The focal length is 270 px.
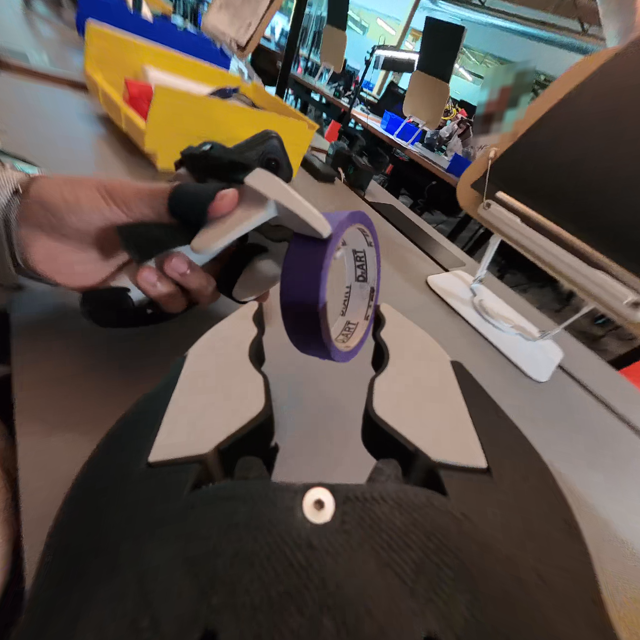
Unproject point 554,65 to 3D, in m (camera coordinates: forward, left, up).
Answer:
(4.793, -4.192, 4.549)

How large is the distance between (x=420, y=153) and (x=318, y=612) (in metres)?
2.248

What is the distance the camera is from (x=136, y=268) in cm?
16.6

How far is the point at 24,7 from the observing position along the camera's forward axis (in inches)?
24.76

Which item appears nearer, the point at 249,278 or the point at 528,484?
the point at 528,484

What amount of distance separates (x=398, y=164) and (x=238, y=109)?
1880 mm

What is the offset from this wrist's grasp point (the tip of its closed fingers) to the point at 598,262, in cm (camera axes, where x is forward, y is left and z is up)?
(14.9, -30.6, 5.6)

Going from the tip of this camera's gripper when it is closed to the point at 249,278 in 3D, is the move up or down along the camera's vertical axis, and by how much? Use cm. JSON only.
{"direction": "up", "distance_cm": 2.0}

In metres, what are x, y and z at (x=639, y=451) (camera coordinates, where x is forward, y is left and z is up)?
(0.345, -0.411, -0.169)

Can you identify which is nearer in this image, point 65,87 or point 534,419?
point 534,419

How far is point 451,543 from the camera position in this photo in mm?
46

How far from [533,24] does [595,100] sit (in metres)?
7.691

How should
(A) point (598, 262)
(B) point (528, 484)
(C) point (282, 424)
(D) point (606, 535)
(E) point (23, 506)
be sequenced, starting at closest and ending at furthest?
(B) point (528, 484), (E) point (23, 506), (C) point (282, 424), (D) point (606, 535), (A) point (598, 262)

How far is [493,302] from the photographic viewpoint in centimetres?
49.0

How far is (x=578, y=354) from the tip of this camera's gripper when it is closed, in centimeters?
58.6

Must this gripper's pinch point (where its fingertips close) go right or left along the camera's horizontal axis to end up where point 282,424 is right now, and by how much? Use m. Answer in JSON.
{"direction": "left", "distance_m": 0.027}

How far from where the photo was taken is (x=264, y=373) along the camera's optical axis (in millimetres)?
219

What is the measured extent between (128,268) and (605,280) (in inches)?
17.19

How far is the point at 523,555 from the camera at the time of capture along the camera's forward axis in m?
0.048

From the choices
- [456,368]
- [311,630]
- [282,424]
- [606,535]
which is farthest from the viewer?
[606,535]

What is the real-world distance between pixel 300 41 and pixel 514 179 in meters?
4.223

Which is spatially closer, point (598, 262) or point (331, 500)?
point (331, 500)

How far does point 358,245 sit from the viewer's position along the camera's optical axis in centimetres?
19.2

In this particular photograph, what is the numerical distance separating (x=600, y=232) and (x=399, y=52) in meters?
2.201

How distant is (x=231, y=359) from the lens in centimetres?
9.0

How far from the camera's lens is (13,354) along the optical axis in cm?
16.7

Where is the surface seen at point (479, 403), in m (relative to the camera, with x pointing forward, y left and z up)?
(0.077, -0.046, -0.024)
